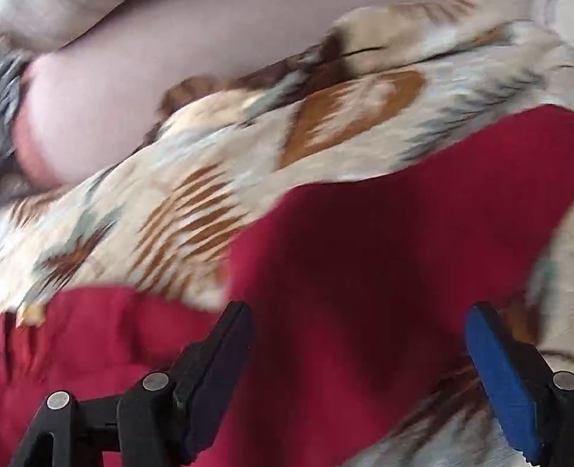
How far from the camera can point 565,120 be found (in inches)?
7.54

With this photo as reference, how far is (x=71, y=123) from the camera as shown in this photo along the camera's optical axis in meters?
0.44

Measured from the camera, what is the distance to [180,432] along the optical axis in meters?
0.07

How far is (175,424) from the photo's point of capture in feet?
0.23

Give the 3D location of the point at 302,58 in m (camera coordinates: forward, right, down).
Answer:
(0.337, 0.011, -0.174)

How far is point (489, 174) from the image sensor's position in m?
0.20

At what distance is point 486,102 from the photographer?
0.26 metres

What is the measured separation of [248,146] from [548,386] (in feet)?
1.04

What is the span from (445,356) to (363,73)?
29.3 centimetres

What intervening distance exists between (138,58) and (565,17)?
500 millimetres

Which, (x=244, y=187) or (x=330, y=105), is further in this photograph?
(x=330, y=105)

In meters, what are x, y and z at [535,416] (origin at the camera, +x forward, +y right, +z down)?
(0.057, 0.050, 0.040)

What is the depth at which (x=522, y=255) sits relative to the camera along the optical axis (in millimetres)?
169

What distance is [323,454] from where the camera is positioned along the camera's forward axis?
0.459ft

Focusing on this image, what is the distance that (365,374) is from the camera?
0.468 feet

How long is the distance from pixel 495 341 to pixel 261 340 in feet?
0.30

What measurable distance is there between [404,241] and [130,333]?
19.1 cm

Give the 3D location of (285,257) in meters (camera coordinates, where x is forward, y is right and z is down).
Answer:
(0.159, -0.001, 0.010)

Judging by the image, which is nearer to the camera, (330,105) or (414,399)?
(414,399)

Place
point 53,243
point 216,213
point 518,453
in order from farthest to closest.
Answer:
1. point 53,243
2. point 216,213
3. point 518,453

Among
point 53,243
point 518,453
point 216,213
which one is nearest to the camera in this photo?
point 518,453

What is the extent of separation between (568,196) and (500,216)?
1.84 inches

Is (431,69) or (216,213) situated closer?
(216,213)
